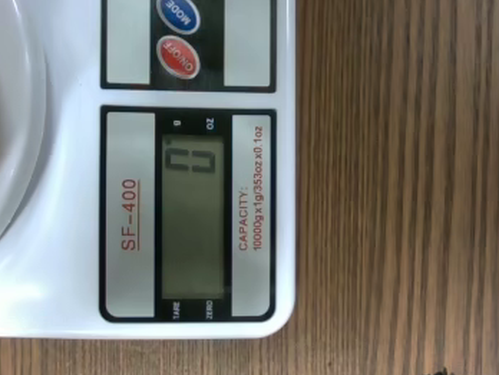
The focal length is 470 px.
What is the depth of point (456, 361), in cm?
16.3
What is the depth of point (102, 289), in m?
0.15
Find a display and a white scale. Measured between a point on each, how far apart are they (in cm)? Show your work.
Display: pixel (191, 153), depth: about 14.8 cm
White scale: pixel (112, 234), depth: about 14.6 cm
Difference across the image: about 3.6 cm
Depth difference = 14.8 - 14.6 = 0.2 cm
Distance = sqrt(difference across the image^2 + depth difference^2) = sqrt(3.6^2 + 0.2^2) = 3.6 cm
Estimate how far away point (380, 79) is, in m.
0.16
